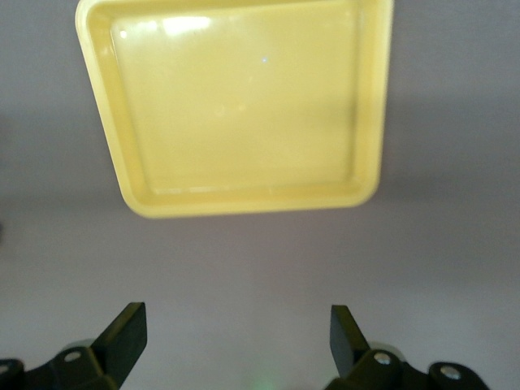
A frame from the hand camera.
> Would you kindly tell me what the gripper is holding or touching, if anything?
Nothing; its fingers are open.
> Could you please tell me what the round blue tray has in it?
The tray is yellow and rectangular, and looks empty.
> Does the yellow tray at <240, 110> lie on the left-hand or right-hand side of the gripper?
Left.
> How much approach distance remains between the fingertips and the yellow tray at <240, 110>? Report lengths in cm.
25.0 cm.
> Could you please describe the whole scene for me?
A shallow rectangular container with rounded corners, yellow in color, sits on a plain grey surface and is cut off by the top of the photo. Two black gripper fingers reach in from the bottom corners. The container looks empty, and light reflects off its glossy inside.
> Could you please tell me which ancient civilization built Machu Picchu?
Machu Picchu was built by the Inca in the fifteenth century.
